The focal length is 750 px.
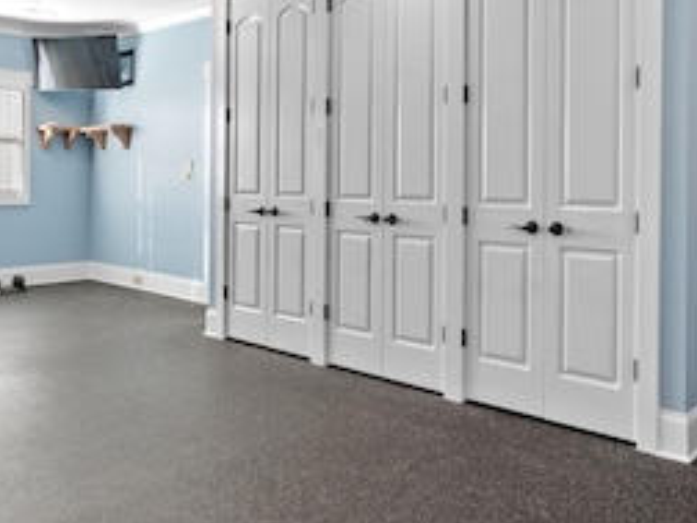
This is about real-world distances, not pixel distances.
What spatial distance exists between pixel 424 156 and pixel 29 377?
2.63m

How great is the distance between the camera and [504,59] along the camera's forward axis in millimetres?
3634

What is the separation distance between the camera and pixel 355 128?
4.42 meters

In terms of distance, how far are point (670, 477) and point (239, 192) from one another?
10.8 ft

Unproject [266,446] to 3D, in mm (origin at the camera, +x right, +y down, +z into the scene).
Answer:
(-349, 780, 3411)

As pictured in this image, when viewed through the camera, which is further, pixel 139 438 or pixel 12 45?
pixel 12 45

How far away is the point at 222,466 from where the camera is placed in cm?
320

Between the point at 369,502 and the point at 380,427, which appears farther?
the point at 380,427

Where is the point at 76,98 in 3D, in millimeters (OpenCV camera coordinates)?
(-2982, -1830, 8146)

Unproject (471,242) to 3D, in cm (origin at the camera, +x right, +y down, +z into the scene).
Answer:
(65, -12, 391)

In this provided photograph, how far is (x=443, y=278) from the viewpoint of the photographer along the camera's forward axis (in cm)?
404

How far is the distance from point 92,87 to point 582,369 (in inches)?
239

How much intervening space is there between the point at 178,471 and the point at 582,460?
65.1 inches

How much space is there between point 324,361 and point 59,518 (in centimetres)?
220

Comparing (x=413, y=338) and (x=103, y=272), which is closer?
(x=413, y=338)

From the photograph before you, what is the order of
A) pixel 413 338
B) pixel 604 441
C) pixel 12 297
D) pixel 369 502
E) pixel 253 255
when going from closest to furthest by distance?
pixel 369 502
pixel 604 441
pixel 413 338
pixel 253 255
pixel 12 297

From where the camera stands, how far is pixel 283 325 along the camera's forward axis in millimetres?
5048

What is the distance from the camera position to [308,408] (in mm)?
3949

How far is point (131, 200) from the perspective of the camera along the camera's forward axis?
25.6 ft

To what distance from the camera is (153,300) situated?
7.17 meters

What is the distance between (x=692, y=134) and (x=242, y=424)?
8.01ft

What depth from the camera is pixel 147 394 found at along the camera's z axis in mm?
4203

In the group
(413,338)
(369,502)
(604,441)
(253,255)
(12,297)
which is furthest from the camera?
(12,297)
